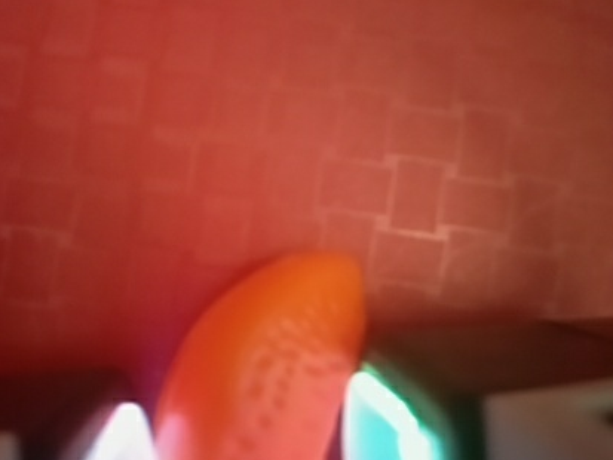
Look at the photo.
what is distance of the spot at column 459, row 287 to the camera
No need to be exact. The camera depth at the spot at column 459, row 287 is 3 inches.
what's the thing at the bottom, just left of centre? a rounded, curved orange object with small darker spots
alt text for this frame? Blurry close-up of a rounded orange object in front of a red surface with a woven-brick pattern.
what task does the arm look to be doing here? It's not clear from this one blurry frame, but the camera is right up close to an orange object, possibly to grasp it.
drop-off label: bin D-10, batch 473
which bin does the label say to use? The label says bin D-10.
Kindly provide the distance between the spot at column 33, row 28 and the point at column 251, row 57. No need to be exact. The point at column 251, row 57 lies at a distance from the spot at column 33, row 28 of about 1 inch.
